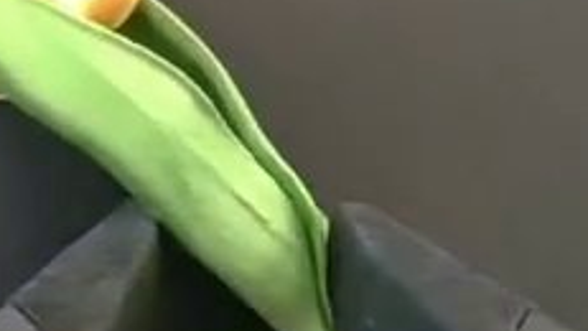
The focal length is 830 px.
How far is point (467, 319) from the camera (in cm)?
7.2
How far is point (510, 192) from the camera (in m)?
0.134
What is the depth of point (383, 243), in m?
0.090
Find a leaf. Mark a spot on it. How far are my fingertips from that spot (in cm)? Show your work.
Where the fingertips would meet: pixel (255, 246), depth ≈ 11.0 cm
Leaf: pixel (80, 77), depth ≈ 9.3 cm
Forward = object depth − fingertip depth = 9.3 − 11.0 = -1.7 cm
Right of the fingertips ≈ -2.1 cm
Down from the fingertips ≈ -2.2 cm
Distance = √(forward² + right² + down²) = √((-1.7)² + (-2.1)² + (-2.2)²) = 3.5 cm
